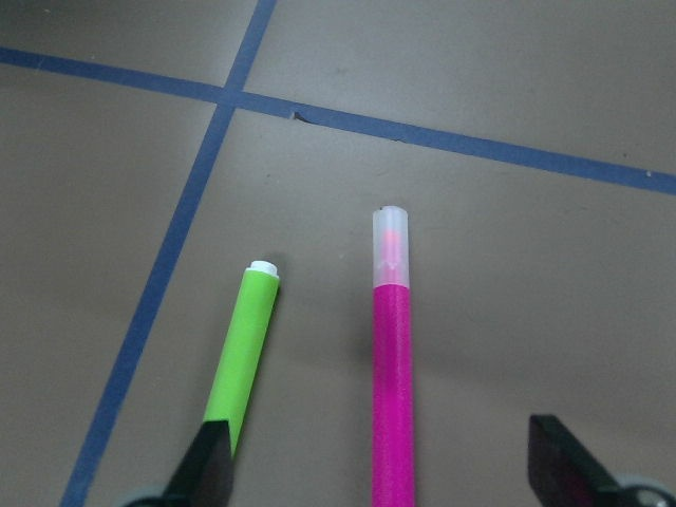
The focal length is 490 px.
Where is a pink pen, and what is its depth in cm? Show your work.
Pixel: (393, 486)
Endpoints: (373, 356), (411, 356)
Size in pixels = 411 - 373 = 38 px
True size ≈ 1.5 cm
Distance = focal length × true size / size in pixels = 490 × 1.5 / 38 = 19.3 cm
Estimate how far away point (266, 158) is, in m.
0.241
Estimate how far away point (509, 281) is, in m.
0.213
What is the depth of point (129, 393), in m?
0.210
